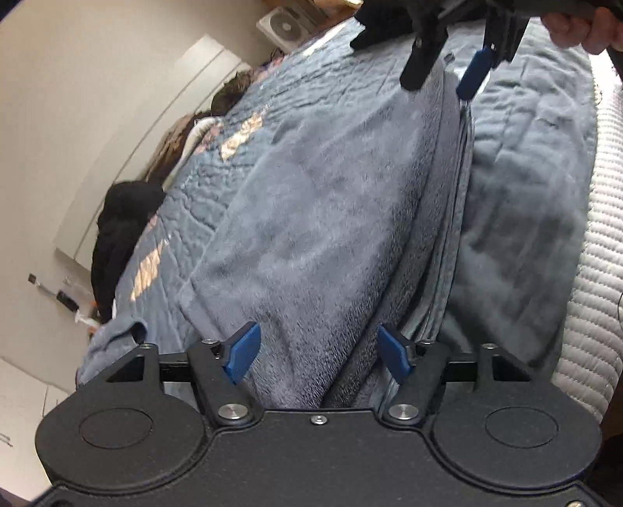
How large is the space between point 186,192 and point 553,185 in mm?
1055

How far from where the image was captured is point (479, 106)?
0.835 feet

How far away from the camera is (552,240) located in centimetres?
15.1

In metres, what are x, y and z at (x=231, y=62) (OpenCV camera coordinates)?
(-0.587, -1.307, 1.583)

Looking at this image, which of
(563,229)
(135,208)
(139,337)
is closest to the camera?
(563,229)

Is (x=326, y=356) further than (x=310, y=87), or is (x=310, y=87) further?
(x=310, y=87)

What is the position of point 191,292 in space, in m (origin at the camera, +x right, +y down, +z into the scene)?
(-0.156, 0.043, 0.331)

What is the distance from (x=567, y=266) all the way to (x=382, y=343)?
0.14m

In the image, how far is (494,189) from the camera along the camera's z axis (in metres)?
0.19

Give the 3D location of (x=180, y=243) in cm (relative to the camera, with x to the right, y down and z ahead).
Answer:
(-34.9, -3.4, 67.5)

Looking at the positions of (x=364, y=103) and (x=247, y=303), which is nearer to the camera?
(x=247, y=303)

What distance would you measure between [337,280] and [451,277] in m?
0.08

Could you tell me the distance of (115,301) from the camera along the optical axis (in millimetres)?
1074

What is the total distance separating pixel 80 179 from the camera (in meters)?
1.27

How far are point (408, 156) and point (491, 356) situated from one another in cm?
17.3

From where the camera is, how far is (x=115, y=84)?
1.24m

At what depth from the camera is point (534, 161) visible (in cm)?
18.2

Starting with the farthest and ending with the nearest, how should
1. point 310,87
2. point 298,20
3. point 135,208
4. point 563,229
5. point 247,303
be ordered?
point 298,20
point 135,208
point 310,87
point 247,303
point 563,229

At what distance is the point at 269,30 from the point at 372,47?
4.593 ft

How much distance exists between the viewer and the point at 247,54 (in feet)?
5.32

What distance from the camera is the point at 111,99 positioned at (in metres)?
1.26

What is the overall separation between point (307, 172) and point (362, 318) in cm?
19.0

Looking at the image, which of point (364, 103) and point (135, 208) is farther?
point (135, 208)
